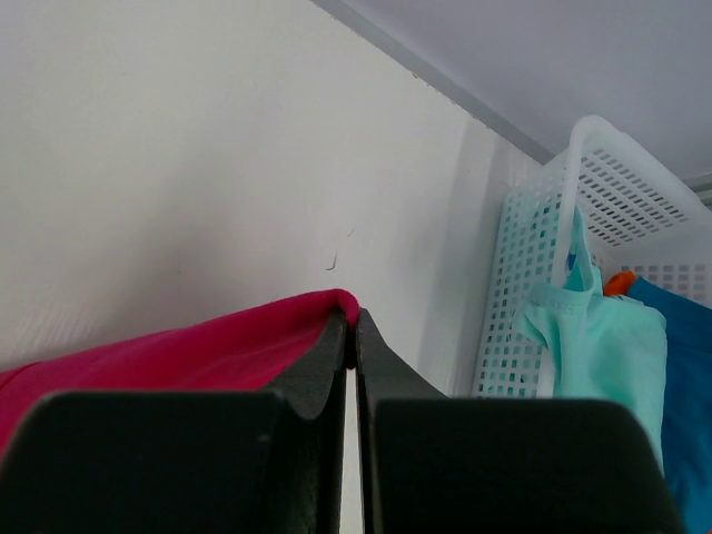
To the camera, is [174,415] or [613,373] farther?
[613,373]

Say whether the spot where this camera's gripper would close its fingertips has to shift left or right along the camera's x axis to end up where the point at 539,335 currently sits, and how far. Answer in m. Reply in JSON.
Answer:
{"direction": "right", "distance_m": 0.117}

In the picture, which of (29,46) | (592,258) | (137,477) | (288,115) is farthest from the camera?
(592,258)

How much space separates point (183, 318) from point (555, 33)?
36.9cm

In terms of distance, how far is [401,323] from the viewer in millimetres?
360

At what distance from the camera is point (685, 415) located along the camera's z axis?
0.360m

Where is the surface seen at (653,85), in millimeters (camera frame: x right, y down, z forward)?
(264, -162, 384)

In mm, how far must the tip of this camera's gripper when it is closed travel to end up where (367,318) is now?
13

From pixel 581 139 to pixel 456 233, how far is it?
0.125 meters

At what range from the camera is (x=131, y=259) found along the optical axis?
268 mm

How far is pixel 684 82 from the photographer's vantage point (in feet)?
1.229

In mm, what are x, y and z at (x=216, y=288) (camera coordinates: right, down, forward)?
(-94, 15, 291)

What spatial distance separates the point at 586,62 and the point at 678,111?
0.352 feet

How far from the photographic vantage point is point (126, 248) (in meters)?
0.267

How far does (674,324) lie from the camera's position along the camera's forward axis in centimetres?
41.7

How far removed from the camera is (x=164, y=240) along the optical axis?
0.913ft

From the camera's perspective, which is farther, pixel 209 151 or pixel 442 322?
pixel 442 322

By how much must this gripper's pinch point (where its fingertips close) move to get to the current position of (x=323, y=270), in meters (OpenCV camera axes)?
(-0.023, -0.015, 0.182)

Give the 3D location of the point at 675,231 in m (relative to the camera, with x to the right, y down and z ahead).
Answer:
(0.339, -0.037, 0.459)

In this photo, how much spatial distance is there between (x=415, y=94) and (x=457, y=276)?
0.171 meters

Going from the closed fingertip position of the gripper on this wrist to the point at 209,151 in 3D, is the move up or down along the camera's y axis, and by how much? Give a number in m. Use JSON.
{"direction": "up", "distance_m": 0.097}

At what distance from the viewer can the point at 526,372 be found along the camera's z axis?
31.3 cm

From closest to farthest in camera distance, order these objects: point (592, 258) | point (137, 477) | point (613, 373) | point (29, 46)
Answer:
point (137, 477), point (29, 46), point (613, 373), point (592, 258)

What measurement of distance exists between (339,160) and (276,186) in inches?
2.36

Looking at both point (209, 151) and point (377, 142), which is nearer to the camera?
point (209, 151)

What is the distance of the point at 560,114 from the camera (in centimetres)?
44.4

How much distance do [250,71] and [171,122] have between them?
7.4cm
